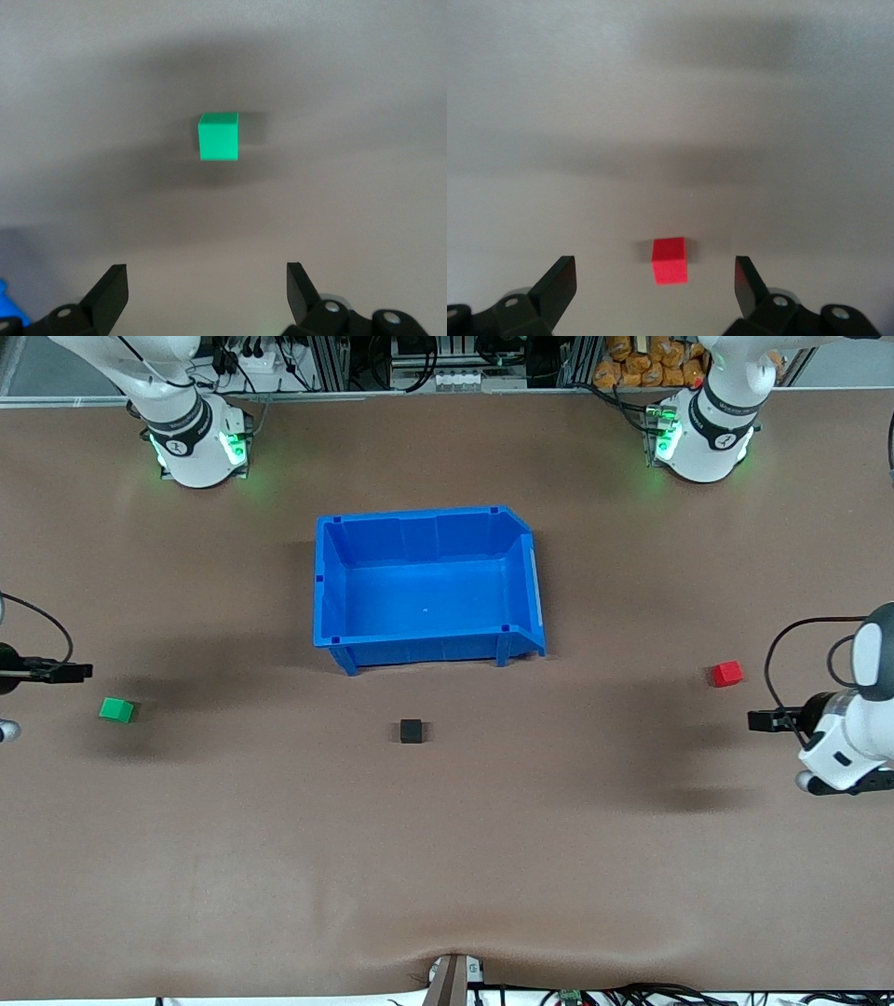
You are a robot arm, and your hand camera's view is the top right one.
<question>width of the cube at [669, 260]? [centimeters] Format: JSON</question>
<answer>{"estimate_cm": 3.5}</answer>
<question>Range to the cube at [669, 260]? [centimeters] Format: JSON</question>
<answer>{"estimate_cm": 27.1}</answer>
